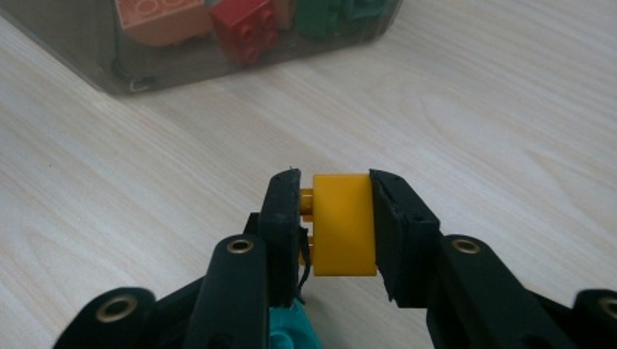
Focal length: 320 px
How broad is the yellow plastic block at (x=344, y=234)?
1.7 centimeters
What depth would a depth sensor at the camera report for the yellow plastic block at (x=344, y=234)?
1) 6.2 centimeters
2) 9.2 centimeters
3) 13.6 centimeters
2
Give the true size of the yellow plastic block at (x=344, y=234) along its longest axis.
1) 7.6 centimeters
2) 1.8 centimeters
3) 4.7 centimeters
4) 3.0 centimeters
4
